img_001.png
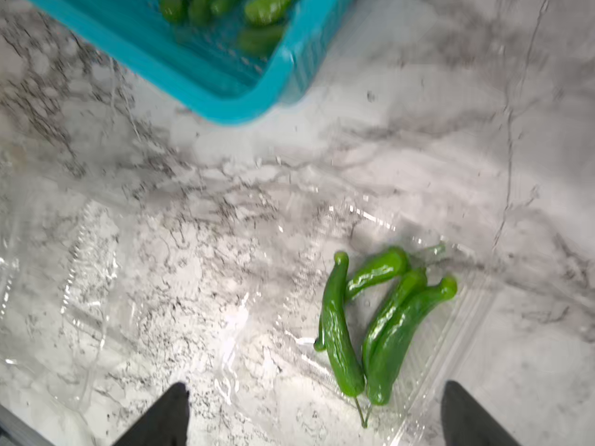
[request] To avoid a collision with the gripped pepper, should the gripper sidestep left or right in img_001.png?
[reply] left
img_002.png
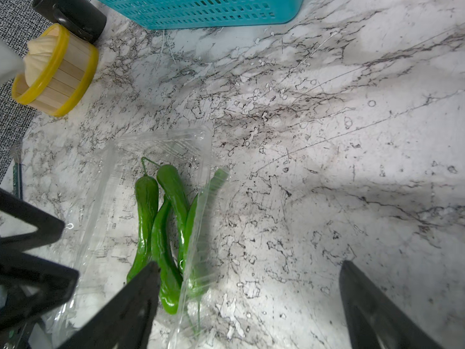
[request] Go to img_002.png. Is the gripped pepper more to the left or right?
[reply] left
